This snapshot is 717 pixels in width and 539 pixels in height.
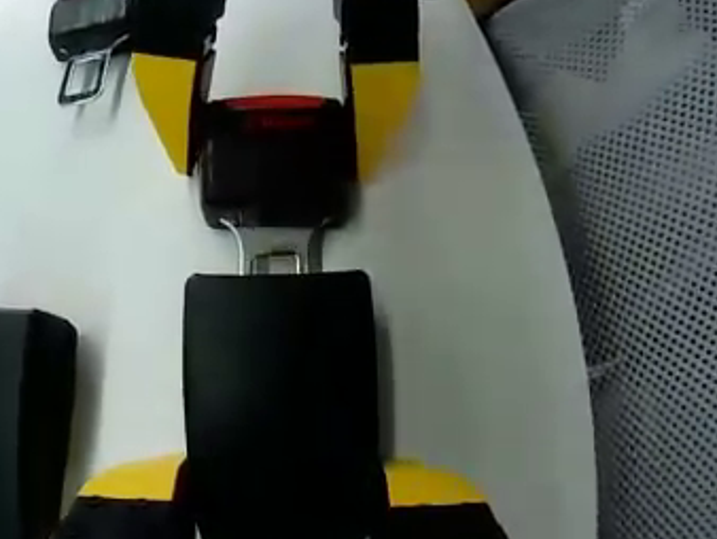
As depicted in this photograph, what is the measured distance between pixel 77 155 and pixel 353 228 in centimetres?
11.3

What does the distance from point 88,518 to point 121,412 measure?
0.060 m

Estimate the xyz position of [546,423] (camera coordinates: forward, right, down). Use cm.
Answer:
(14.5, 6.9, 5.5)

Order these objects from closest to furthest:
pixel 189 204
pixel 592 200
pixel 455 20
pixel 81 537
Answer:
pixel 81 537 → pixel 189 204 → pixel 592 200 → pixel 455 20

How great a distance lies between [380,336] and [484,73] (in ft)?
0.458

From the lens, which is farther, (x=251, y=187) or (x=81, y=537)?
(x=251, y=187)

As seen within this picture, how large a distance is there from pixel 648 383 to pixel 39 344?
0.687 feet

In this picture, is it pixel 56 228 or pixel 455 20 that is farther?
pixel 455 20

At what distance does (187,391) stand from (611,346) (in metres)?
0.158

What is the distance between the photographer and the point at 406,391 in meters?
0.141

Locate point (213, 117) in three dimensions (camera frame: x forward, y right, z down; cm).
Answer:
(14.0, -4.8, -5.1)

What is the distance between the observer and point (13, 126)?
5.87 inches

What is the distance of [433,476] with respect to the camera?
0.317 ft

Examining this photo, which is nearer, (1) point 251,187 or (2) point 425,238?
(1) point 251,187

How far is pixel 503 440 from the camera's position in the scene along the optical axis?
5.55 inches

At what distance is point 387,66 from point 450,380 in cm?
10.1

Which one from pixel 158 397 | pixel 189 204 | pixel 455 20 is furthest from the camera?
pixel 455 20

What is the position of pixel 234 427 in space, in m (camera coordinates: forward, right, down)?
(0.098, -0.028, 0.037)

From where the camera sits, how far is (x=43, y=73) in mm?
161

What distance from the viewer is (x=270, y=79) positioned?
0.580 feet

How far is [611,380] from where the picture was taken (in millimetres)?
160

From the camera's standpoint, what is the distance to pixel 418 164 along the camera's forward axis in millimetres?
173

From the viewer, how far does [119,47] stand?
0.550 feet
